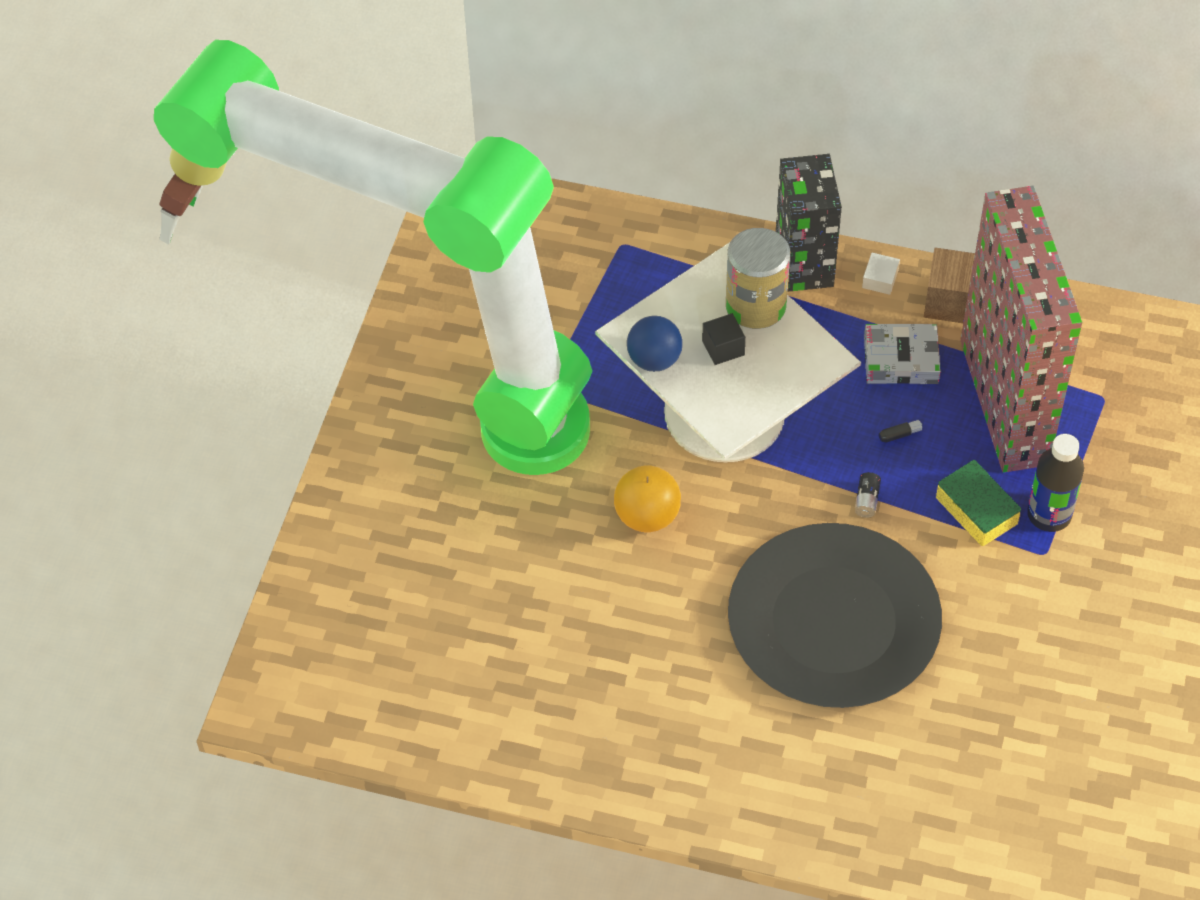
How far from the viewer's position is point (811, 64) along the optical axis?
341.8 cm

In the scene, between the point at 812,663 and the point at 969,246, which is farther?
the point at 969,246

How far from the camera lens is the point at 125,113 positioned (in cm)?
439.2

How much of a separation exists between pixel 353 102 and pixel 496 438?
4.661 feet

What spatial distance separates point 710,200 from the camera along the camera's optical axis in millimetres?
3706

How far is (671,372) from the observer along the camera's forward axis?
3059 mm

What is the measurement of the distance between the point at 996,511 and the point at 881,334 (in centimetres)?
29.7

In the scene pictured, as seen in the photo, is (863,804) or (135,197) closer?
(863,804)

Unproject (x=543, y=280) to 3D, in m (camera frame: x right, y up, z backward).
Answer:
(-0.073, 0.220, -3.319)

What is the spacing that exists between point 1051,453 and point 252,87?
1.025 meters

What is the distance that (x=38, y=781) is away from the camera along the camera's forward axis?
367.9cm

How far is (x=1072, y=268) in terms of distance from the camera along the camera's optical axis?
361.9cm

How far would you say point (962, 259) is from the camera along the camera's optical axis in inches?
127.79

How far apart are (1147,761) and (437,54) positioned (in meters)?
2.070

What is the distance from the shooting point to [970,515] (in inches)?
120.62

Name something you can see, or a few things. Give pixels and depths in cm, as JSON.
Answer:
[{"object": "sponge", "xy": [978, 502], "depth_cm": 307.4}, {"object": "ball", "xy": [654, 343], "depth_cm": 300.8}]

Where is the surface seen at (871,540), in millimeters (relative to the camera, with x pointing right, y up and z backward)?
(326, -109, -3070)

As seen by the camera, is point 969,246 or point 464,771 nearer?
point 464,771
